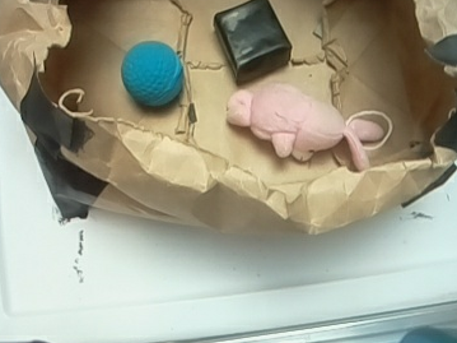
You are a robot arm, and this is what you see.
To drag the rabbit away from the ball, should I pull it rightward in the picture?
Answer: yes
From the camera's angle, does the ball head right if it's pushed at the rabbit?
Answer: yes
